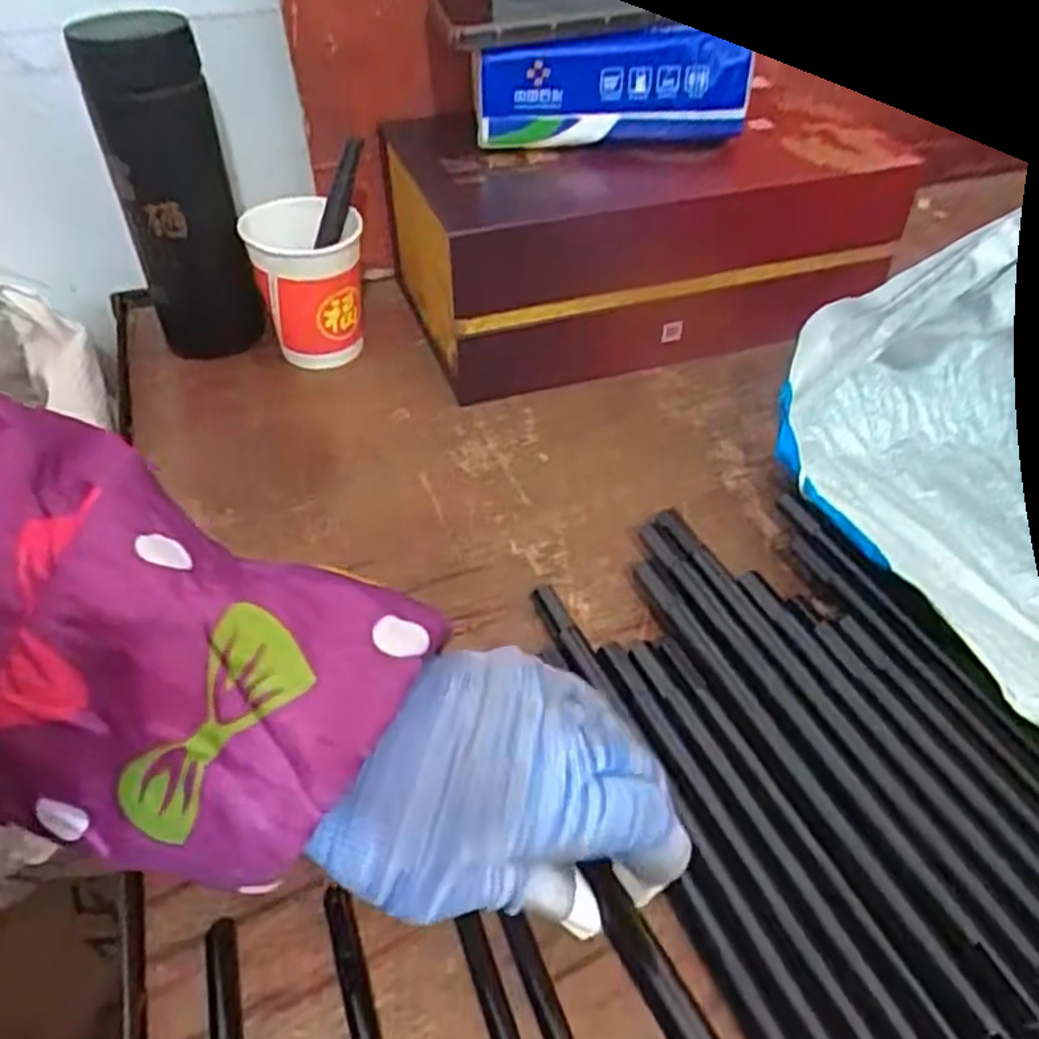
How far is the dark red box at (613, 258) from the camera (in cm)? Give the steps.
Endpoints: (393, 237), (920, 185)
Real size ~ 35.0 cm
Size in pixels = sqrt((920 - 393)**2 + (237 - 185)**2) = 530 px
Focal length ~ 810 px
Distance = focal length * real size / size in pixels = 810 * 35.0 / 530 = 53.5 cm
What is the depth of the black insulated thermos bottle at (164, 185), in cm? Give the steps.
Endpoints: (120, 10), (235, 353)
Real size ~ 21.7 cm
Size in pixels = sqrt((235 - 120)**2 + (353 - 10)**2) = 362 px
Distance = focal length * real size / size in pixels = 810 * 21.7 / 362 = 48.6 cm
